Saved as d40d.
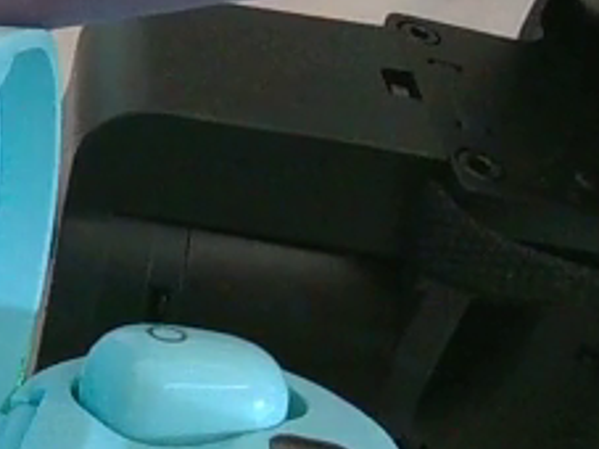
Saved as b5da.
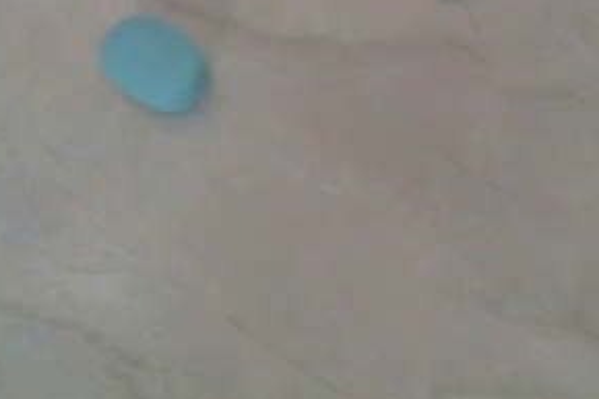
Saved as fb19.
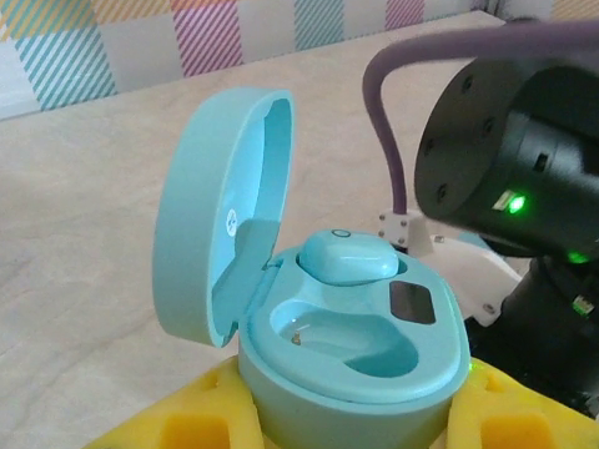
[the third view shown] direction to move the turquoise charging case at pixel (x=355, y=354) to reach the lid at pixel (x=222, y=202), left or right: left
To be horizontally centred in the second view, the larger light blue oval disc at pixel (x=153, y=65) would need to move right.
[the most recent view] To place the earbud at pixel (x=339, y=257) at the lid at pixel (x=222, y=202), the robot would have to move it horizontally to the left in the image.
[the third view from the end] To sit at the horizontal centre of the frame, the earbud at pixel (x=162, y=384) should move right.
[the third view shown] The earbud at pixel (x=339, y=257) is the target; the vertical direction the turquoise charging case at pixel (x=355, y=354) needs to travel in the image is up.
